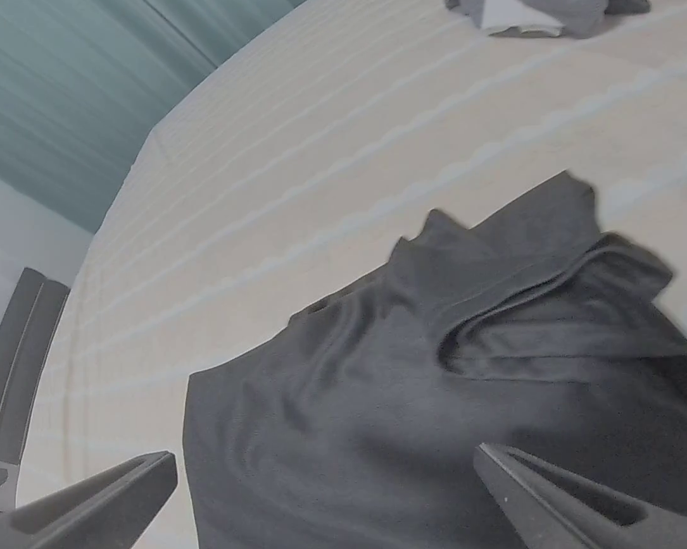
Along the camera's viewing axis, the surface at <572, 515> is 49mm out.
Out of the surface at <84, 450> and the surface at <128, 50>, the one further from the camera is the surface at <128, 50>.
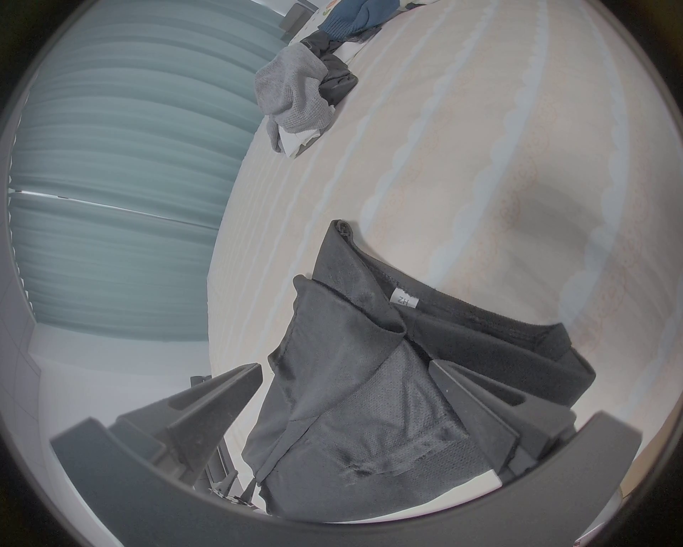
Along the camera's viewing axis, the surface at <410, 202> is 128mm out.
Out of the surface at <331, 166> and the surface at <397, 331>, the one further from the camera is the surface at <331, 166>.
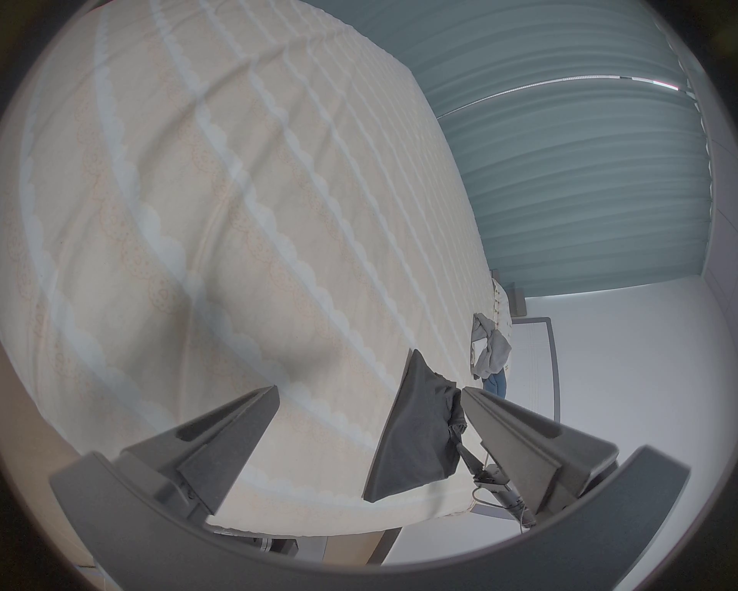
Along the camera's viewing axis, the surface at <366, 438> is 196mm out.
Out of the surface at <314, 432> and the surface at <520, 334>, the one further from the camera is the surface at <520, 334>.
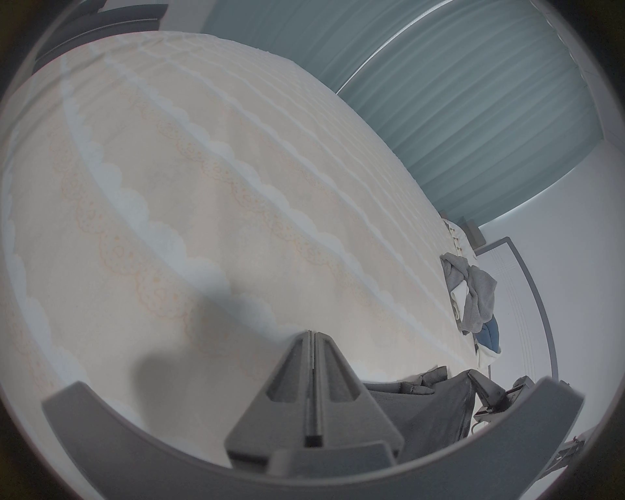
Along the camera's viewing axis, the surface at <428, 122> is 857mm out.
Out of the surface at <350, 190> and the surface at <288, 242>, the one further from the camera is the surface at <350, 190>.
